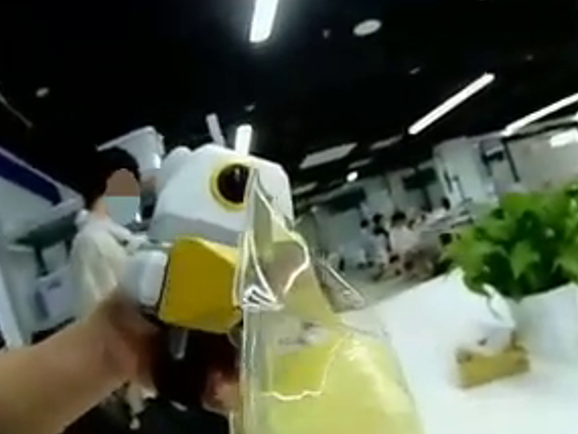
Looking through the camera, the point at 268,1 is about 2.42 m away.
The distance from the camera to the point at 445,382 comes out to 0.76 m.
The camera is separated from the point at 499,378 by 0.66 m.
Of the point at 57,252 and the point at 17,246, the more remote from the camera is the point at 57,252.
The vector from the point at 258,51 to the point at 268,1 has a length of 0.92 m.
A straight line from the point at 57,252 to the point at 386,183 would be 3.84 m long.
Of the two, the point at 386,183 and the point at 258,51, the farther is the point at 386,183.
